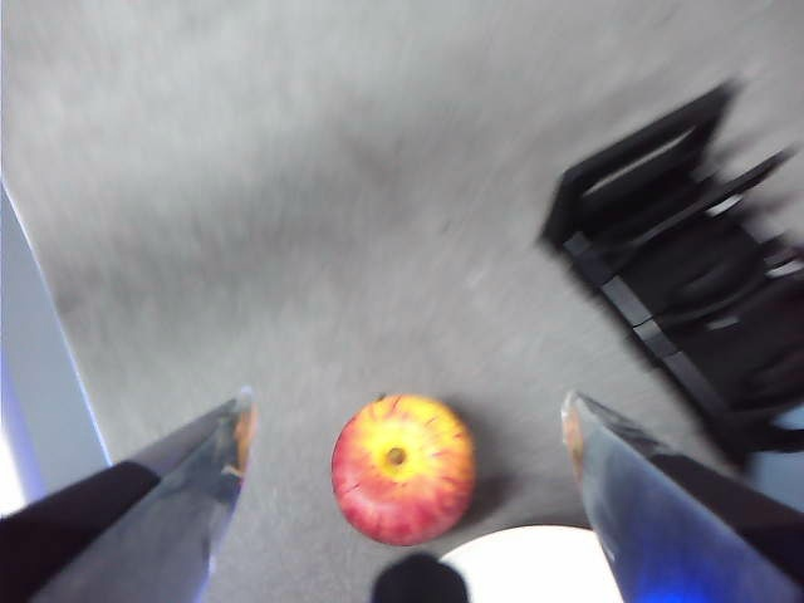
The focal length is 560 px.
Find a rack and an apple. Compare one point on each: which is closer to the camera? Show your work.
Rack: pixel (679, 290), depth ≈ 32.9 cm
Apple: pixel (402, 467), depth ≈ 25.4 cm
Compare the depths: 25.4 < 32.9
Closer to the camera: apple
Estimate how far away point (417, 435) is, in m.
0.26
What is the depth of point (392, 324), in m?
0.35
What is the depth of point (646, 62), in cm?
42.5
